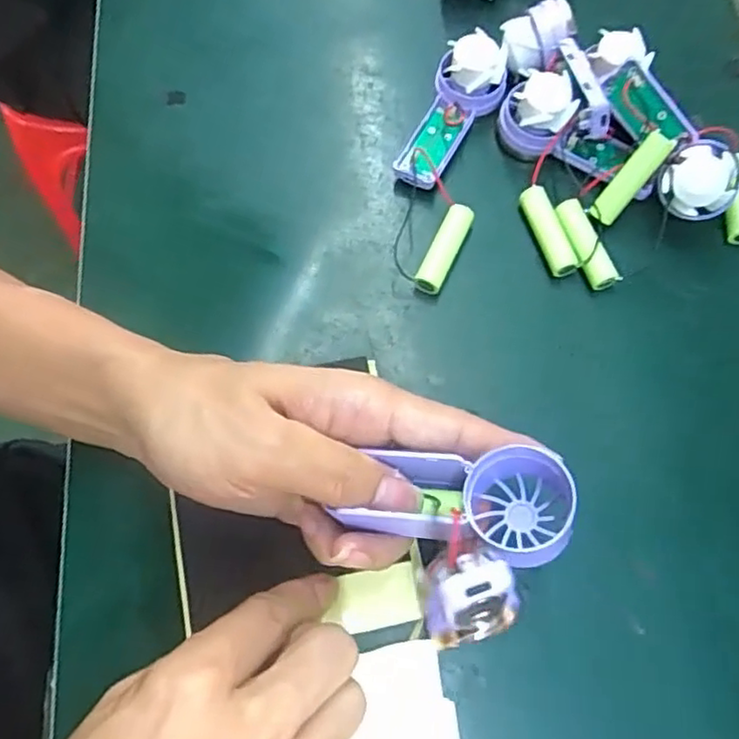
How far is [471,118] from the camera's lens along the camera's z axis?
0.375 m

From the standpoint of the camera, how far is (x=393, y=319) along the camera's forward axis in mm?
344

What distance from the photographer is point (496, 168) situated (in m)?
0.379

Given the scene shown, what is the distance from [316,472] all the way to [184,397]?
2.26 inches

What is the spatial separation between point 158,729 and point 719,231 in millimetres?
349

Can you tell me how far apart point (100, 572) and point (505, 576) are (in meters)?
0.200

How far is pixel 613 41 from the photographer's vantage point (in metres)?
0.366

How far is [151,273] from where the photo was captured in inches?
13.87

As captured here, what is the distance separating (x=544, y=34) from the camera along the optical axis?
0.370m

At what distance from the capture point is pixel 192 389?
246 mm

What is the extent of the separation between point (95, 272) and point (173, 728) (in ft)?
0.785

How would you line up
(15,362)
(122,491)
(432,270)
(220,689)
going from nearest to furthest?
(220,689) → (15,362) → (122,491) → (432,270)

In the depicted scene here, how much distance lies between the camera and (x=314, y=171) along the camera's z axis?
379 millimetres

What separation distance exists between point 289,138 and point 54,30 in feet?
1.126

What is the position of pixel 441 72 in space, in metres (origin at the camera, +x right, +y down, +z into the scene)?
(0.041, -0.170, 0.376)

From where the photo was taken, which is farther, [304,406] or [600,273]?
[600,273]

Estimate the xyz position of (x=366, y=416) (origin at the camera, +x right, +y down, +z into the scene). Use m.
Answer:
(-0.001, 0.018, 0.251)

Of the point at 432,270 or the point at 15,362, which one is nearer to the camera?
the point at 15,362

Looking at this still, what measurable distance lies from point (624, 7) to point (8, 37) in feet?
1.750

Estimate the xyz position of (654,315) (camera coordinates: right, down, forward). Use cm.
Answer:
(15.3, -2.9, 35.2)

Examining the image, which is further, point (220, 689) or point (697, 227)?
point (697, 227)

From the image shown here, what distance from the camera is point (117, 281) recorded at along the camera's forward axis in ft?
1.148

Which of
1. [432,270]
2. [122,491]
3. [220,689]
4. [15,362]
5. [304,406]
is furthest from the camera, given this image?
[432,270]
